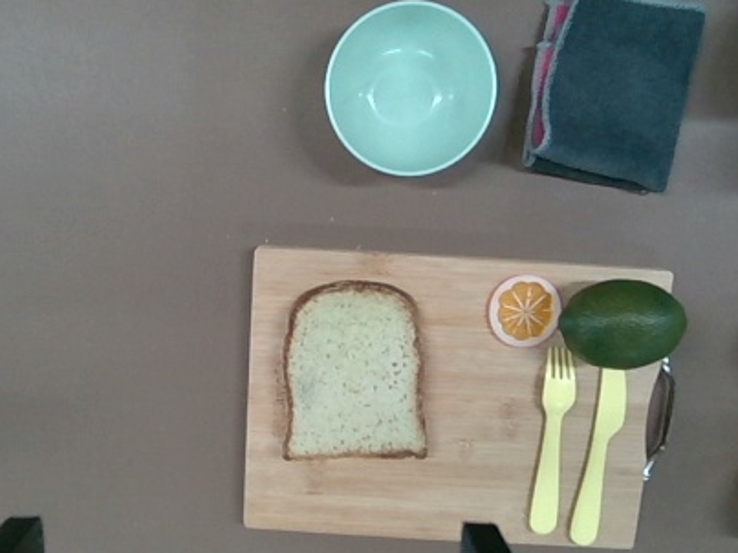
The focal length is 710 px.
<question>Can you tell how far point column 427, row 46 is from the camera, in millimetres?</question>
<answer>524 millimetres</answer>
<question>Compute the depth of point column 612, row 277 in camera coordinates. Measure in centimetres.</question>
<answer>57.9 centimetres</answer>
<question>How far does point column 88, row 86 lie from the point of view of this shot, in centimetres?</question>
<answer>53.7 centimetres</answer>
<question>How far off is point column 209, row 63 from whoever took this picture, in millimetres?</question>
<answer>541 millimetres</answer>
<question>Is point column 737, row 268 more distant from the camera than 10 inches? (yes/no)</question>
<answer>yes</answer>
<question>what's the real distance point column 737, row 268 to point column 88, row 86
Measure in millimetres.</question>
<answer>534 millimetres</answer>
